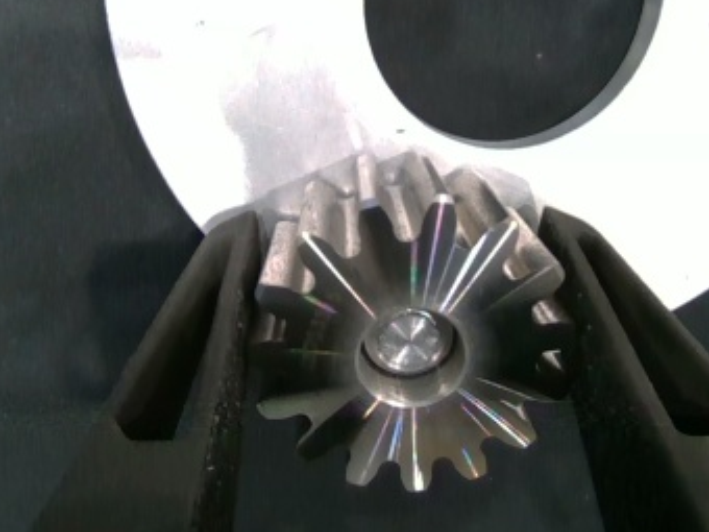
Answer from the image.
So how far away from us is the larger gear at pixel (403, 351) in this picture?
108mm
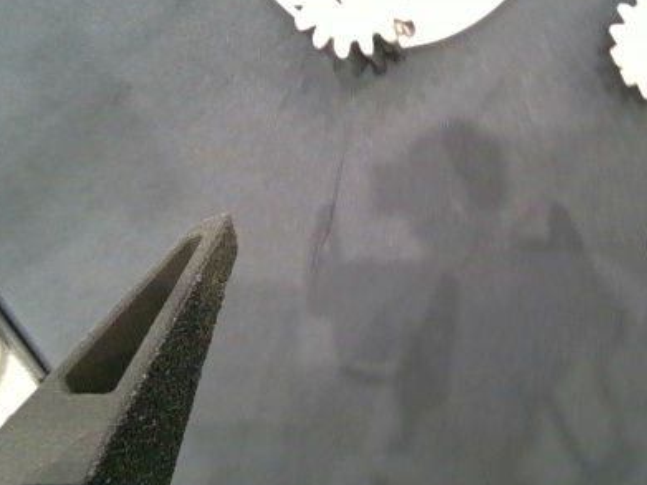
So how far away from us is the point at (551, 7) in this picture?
216mm
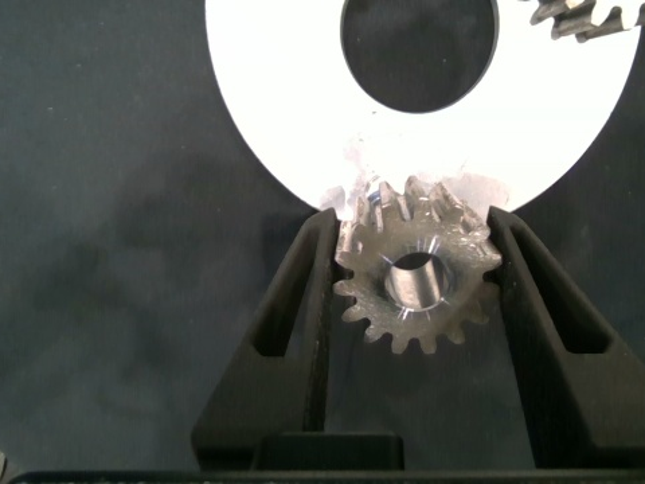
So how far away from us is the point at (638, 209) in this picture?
147mm
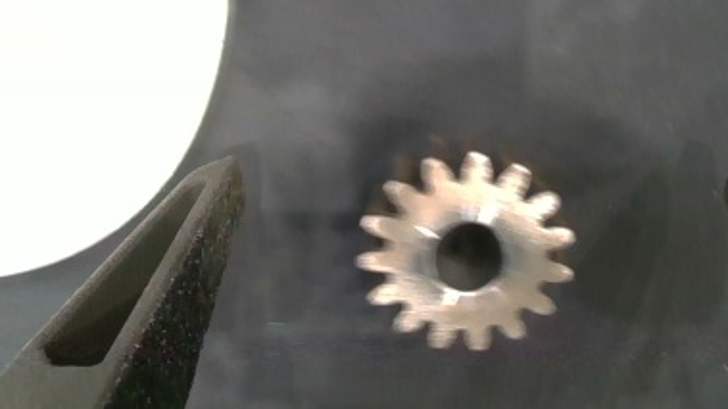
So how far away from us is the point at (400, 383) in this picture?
160mm
